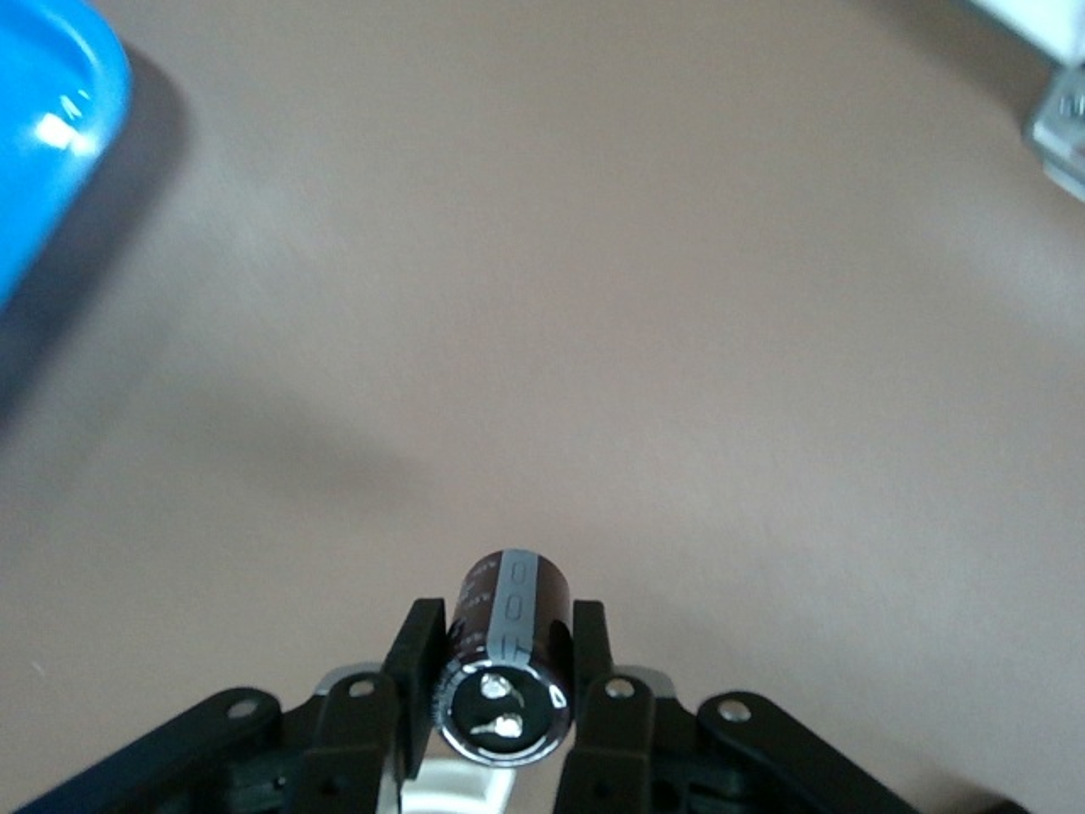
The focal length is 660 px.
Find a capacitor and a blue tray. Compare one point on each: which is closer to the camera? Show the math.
Capacitor: pixel (502, 699), depth ≈ 13.0 cm
Blue tray: pixel (65, 80), depth ≈ 27.9 cm
Comparison: 13.0 < 27.9
Answer: capacitor
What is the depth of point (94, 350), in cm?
28.3
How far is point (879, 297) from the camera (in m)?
0.309
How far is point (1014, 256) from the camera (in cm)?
31.2
